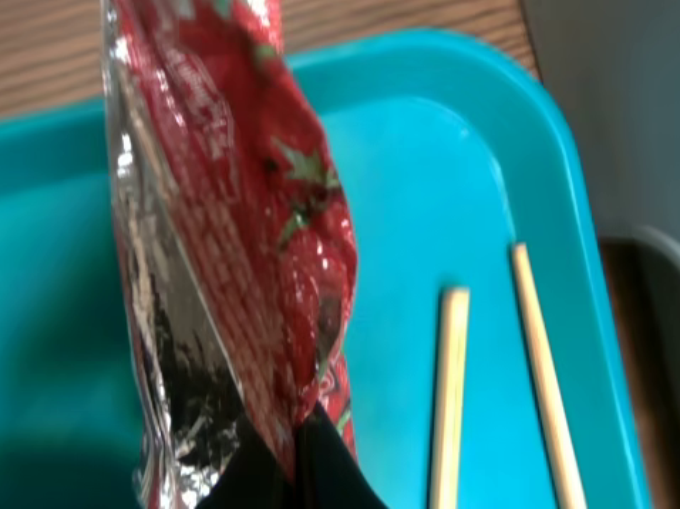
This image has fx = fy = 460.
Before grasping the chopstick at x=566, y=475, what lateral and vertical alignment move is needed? right: 90 mm; down: 59 mm
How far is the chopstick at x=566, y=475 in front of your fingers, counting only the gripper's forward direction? 32 mm
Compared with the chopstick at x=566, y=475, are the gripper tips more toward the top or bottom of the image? top
